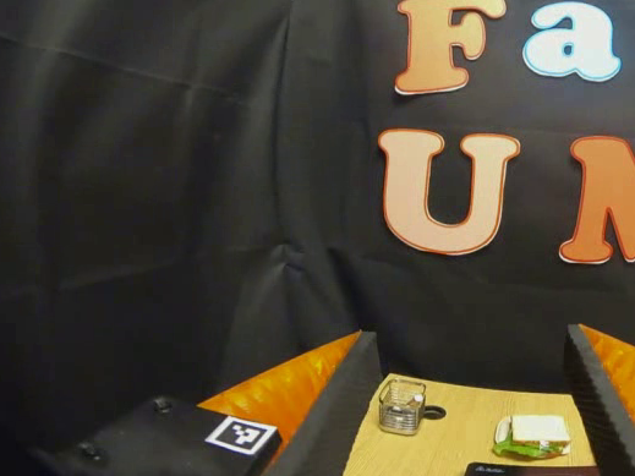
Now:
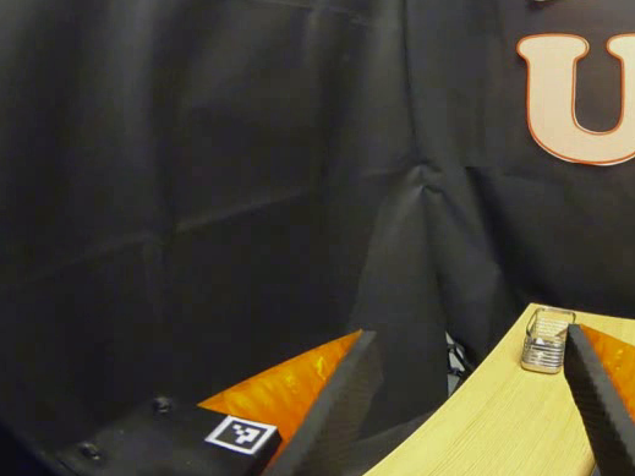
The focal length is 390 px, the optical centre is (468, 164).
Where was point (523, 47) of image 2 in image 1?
[383, 140]
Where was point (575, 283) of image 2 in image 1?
[430, 357]
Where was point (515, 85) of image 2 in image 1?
[375, 175]
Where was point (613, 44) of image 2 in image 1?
[466, 143]
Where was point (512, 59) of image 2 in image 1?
[373, 150]
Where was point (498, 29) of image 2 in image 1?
[365, 118]
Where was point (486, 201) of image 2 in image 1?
[343, 279]
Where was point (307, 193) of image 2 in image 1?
[174, 266]
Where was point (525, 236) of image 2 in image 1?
[379, 314]
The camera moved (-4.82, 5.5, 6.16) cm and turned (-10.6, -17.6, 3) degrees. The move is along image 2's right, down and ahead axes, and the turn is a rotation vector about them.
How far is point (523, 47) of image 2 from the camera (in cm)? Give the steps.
Same point in image 1: (383, 140)
Lens distortion: too large to triangulate
Depth by eye: about 80.7 cm
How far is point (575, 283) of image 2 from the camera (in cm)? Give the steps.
Same point in image 1: (430, 357)
Lens distortion: too large to triangulate
Depth by eye: about 85.8 cm
